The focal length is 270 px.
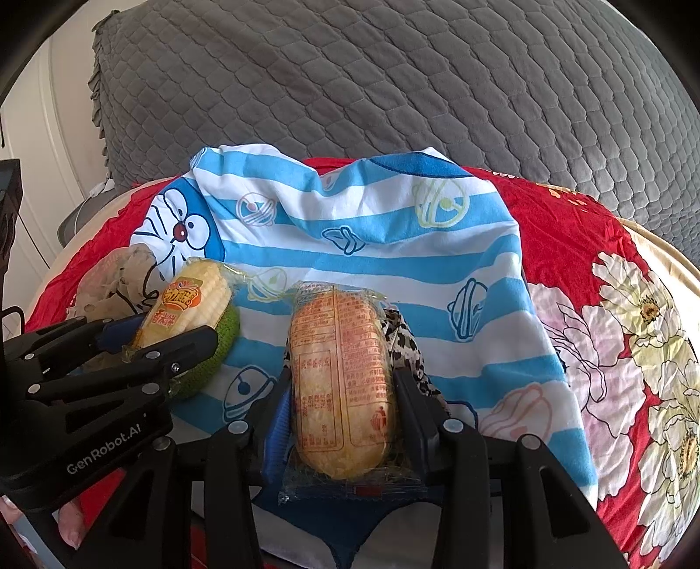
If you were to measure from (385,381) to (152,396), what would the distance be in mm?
85

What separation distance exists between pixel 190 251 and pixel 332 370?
0.674ft

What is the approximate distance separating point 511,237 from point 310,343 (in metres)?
0.138

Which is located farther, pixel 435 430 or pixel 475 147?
pixel 475 147

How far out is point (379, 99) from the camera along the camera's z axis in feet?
1.051

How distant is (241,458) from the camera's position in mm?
64

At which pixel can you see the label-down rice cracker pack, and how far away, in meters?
[341, 377], 0.097 meters

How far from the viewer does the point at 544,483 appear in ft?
0.158

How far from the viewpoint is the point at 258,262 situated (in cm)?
21.7

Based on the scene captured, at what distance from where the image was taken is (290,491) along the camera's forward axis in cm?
8.1

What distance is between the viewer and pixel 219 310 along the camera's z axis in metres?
0.143

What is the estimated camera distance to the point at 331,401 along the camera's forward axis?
93 mm

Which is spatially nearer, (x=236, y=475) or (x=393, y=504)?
(x=236, y=475)

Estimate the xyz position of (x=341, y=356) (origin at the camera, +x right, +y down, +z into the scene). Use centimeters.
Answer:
(-0.3, 1.9, 10.1)

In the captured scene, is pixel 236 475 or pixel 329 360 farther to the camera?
pixel 329 360

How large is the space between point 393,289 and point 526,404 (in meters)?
0.115

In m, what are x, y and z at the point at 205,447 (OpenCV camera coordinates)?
(-0.045, 0.045, 0.068)

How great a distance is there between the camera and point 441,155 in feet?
0.477
